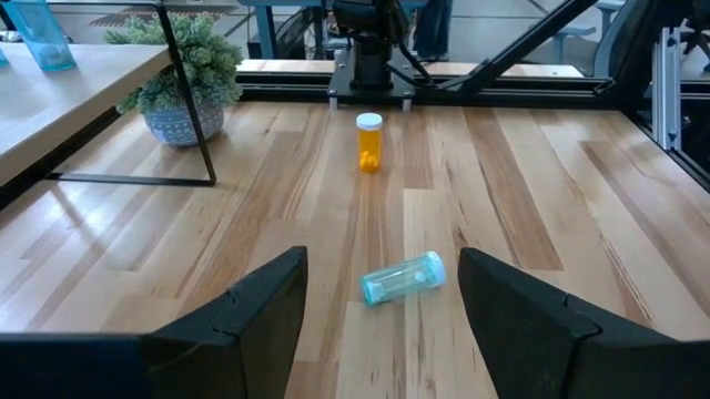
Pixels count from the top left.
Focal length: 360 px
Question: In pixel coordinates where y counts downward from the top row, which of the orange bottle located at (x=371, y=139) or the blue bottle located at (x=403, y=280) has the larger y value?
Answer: The blue bottle

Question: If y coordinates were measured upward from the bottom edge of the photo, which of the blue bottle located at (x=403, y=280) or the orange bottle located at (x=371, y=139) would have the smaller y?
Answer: The blue bottle

